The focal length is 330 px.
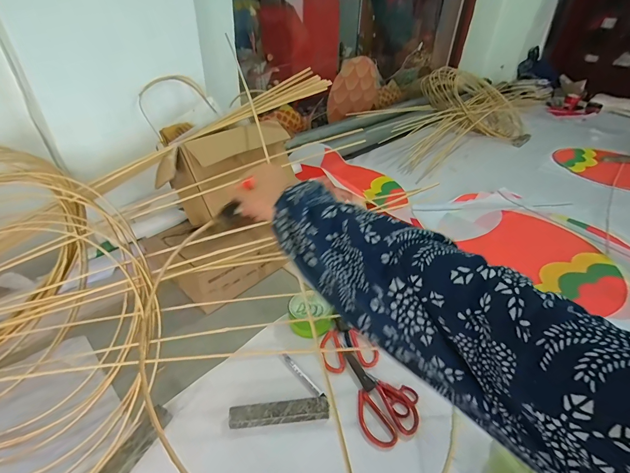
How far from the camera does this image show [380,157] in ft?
5.20

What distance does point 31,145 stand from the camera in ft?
2.94

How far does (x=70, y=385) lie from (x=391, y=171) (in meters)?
1.40

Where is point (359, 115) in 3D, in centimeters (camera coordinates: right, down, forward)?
(22.0, -59.0, 161.4)

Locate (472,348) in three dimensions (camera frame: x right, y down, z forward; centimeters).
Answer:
(12.2, 8.7, 25.6)

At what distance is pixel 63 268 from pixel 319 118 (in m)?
2.01

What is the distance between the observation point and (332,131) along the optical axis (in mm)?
1665

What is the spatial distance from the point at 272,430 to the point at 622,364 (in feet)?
1.83

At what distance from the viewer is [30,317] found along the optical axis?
60.9 cm

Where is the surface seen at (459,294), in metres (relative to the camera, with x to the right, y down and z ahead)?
(0.116, 0.047, 0.264)

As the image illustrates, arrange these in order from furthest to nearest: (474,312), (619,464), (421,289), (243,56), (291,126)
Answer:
1. (243,56)
2. (291,126)
3. (421,289)
4. (474,312)
5. (619,464)

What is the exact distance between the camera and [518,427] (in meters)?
0.25

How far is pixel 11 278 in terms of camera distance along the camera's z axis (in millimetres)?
775

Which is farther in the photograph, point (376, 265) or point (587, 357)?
point (376, 265)

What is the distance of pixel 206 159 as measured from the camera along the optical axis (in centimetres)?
79.5

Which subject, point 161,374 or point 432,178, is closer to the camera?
point 161,374

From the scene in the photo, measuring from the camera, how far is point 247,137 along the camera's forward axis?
751 mm

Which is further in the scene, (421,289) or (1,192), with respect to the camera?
(1,192)

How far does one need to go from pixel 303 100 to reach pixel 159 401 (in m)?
2.23

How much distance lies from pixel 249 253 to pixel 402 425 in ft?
1.42

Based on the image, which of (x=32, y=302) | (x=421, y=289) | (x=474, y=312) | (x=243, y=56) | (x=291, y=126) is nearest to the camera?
(x=474, y=312)

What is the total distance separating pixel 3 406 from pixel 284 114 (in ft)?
5.17

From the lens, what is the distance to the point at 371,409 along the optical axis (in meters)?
0.62
